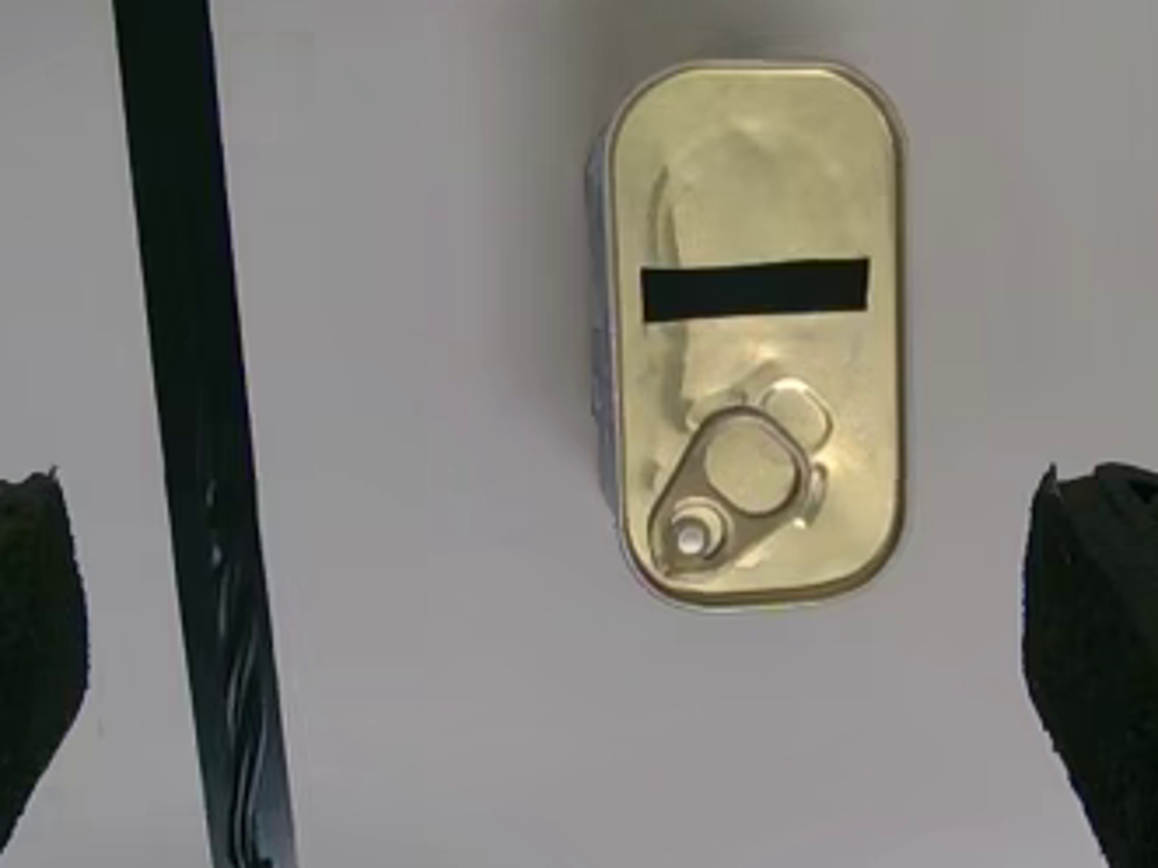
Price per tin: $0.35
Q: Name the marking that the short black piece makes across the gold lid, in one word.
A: Stripe
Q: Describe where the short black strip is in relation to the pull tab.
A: The short black strip is on the lid of the tin, above the pull tab in the image.
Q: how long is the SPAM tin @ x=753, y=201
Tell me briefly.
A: I'd put the SPAM tin @ x=753, y=201 at 100 millimeters.
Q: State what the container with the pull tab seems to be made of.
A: It seems to be made of metal.
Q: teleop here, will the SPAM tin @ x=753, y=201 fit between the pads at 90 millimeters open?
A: yes
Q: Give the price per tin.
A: $0.35 per tin
